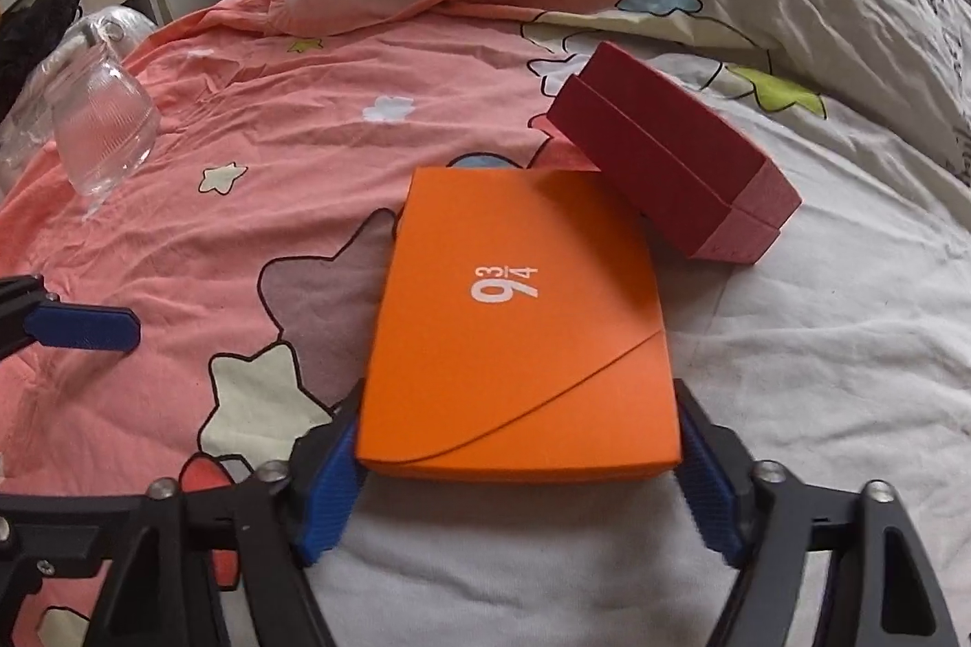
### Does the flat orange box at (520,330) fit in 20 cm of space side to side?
Yep.

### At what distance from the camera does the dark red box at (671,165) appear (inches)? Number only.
4

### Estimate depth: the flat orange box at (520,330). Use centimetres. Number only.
11

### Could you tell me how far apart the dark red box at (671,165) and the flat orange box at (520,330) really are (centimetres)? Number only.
6

